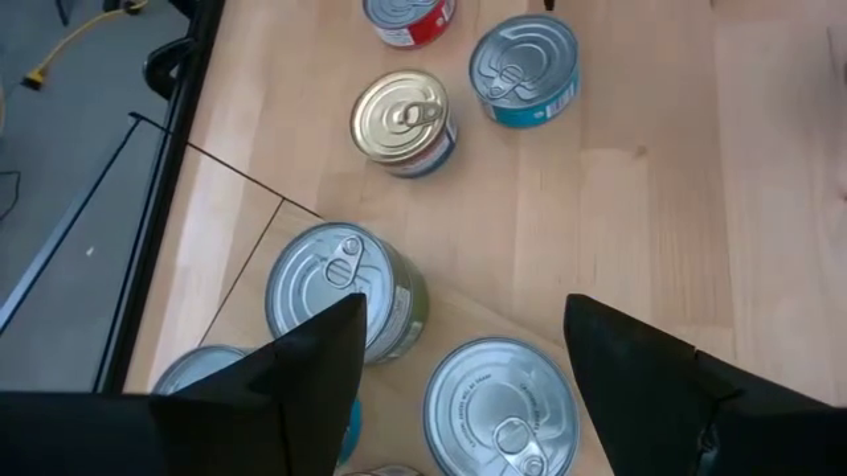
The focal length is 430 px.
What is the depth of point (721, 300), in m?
0.274
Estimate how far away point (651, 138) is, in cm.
31.6
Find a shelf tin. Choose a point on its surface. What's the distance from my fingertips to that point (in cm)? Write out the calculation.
Where the fingertips would meet: pixel (467, 317), depth ≈ 11.0 cm
Shelf tin: pixel (500, 410), depth ≈ 23.3 cm
Ahead = object depth - fingertip depth = 23.3 - 11.0 = 12.3 cm
Right of the fingertips ≈ 3.0 cm
Down from the fingertips ≈ 7.2 cm
Distance = √(ahead² + right² + down²) = √(12.3² + 3.0² + 7.2²) = 14.6 cm
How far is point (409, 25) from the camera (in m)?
0.392
